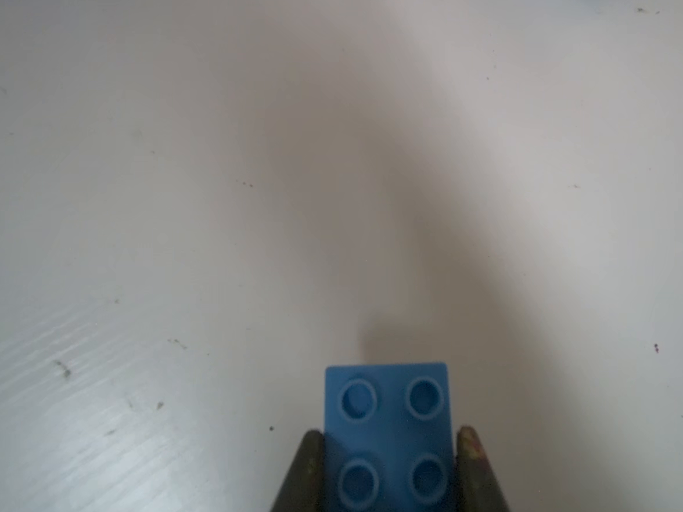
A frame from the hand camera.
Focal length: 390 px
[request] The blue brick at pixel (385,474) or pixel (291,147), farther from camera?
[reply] pixel (291,147)
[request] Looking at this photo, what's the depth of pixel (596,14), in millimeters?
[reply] Estimated at 233 millimeters.
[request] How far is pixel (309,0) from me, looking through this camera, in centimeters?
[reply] 19.9 centimeters from the camera.
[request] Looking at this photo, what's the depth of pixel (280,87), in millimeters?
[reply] Close to 183 millimeters.
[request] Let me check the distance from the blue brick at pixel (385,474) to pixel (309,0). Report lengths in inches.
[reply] Best guess: 8.0 inches.
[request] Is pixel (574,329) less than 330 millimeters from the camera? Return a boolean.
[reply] true
